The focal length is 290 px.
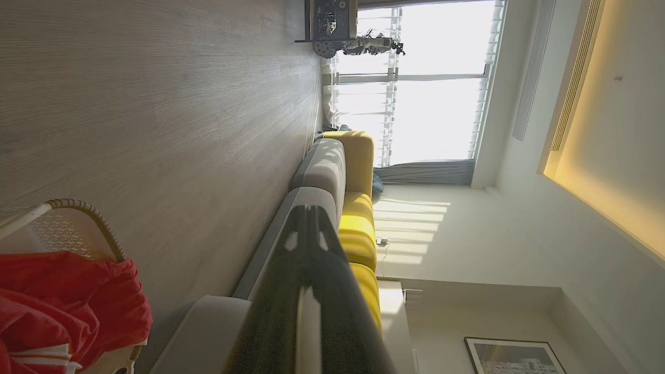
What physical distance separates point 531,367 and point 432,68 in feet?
11.094

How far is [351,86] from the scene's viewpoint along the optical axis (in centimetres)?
391.3

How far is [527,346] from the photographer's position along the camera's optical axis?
2.322 meters

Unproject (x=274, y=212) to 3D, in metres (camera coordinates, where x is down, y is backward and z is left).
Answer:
(0.155, -1.731, 0.360)

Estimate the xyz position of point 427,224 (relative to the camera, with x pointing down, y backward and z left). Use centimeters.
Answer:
(43.2, -335.3, -108.8)

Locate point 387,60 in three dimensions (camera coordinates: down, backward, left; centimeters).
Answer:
(-167.9, -376.4, -72.5)

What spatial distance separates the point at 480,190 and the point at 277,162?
352.8 cm

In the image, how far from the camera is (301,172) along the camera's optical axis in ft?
6.932

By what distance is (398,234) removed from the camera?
3144 millimetres

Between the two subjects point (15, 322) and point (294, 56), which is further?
point (294, 56)

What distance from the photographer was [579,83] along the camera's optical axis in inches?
114.32

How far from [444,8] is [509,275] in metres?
3.168

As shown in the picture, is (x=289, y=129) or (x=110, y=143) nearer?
(x=110, y=143)

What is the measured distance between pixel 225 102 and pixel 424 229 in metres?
2.777

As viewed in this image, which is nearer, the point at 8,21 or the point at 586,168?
the point at 8,21

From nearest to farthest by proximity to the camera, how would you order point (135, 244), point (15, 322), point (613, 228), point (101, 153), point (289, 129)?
point (15, 322), point (101, 153), point (135, 244), point (289, 129), point (613, 228)

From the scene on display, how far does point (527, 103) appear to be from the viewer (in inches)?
142.97

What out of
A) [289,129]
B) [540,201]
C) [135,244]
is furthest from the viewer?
[540,201]

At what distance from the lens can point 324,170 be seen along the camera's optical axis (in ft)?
7.062

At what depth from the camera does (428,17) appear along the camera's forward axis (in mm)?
3561

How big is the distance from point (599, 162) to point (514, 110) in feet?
4.522

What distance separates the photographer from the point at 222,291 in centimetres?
106.5

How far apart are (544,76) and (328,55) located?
99.24 inches
